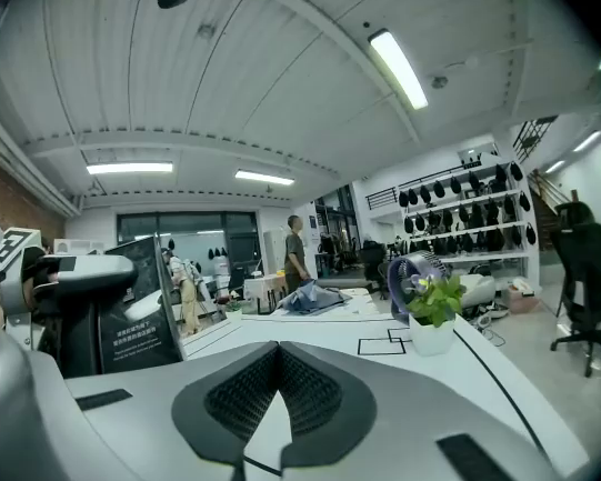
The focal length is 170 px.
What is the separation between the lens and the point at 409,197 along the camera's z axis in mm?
2392

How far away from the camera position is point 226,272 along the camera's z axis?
327.8 centimetres

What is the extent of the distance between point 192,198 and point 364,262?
12.392ft

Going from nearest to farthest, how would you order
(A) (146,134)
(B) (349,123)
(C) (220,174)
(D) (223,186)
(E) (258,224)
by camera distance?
(A) (146,134) → (B) (349,123) → (C) (220,174) → (D) (223,186) → (E) (258,224)

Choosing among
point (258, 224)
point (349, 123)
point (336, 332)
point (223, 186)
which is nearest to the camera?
point (336, 332)

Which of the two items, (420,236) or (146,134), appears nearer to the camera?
(146,134)

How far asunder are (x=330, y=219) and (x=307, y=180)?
1760 mm

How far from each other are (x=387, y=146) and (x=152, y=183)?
4361mm

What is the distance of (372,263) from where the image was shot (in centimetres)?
290.8

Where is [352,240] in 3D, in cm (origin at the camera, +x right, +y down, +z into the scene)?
(168.9, -1.4, 538.9)

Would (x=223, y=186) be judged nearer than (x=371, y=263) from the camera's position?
No

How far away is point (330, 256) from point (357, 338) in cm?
467.2

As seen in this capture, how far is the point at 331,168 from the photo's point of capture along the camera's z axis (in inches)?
138.39

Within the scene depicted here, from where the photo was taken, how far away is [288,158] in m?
2.827

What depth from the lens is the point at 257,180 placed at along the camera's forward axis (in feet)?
11.389

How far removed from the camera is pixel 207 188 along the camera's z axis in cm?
322.5

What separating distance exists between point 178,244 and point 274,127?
9.980 ft

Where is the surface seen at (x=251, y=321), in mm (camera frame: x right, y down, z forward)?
(-175, 294, 550)

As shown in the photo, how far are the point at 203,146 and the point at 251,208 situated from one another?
2358mm

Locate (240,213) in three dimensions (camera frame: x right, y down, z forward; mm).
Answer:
(-1580, -732, 4291)

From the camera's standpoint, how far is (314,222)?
5.038 m

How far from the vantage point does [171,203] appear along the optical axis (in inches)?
115.70

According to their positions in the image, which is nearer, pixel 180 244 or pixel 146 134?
pixel 146 134
